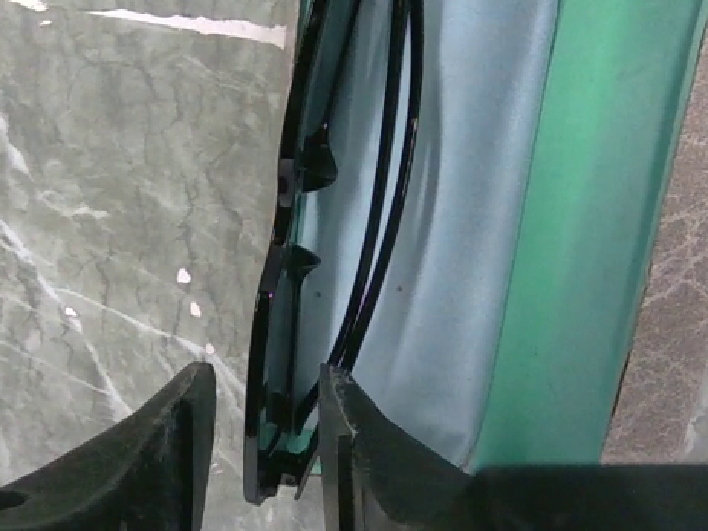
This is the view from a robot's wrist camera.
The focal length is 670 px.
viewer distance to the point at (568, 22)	0.17 metres
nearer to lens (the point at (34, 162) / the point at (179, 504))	the point at (179, 504)
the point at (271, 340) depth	0.16 metres
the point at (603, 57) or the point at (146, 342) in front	the point at (603, 57)
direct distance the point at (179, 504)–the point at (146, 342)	0.10 metres
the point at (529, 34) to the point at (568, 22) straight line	0.01 metres
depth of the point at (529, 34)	0.17 metres
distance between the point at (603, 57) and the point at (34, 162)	0.15 metres
